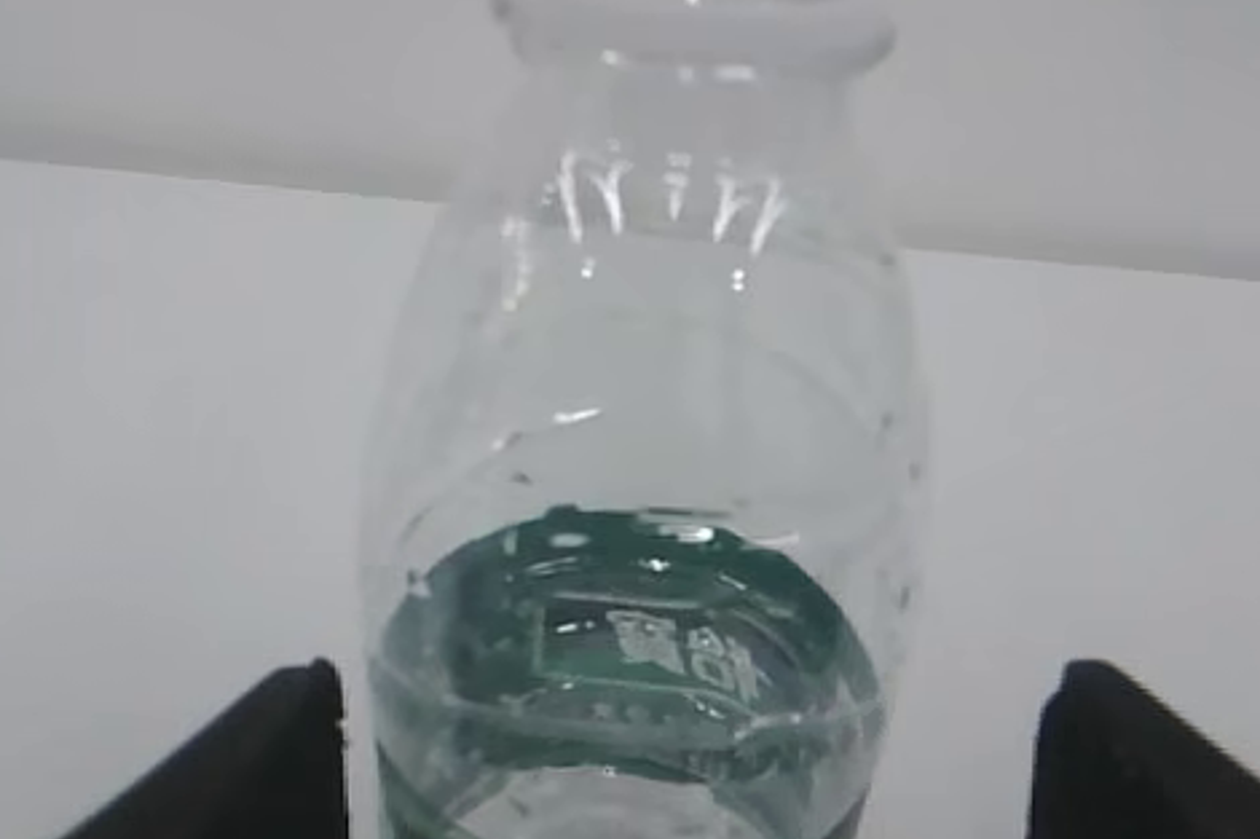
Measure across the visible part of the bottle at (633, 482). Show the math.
True size ≈ 13.1 cm
Endpoints: (368, 482), (920, 482)
Size in the image = 920 − 368 = 552 px
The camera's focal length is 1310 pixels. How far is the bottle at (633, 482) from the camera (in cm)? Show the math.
Distance from the camera = focal length × true size ÷ size in the image = 1310 × 13.1 ÷ 552 = 31.1 cm
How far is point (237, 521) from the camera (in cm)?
28.8
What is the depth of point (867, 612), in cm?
28.0
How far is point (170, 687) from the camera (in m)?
0.248
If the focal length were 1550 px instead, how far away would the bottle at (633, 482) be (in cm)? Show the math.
Distance from the camera = focal length × true size ÷ size in the image = 1550 × 13.1 ÷ 552 = 36.8 cm
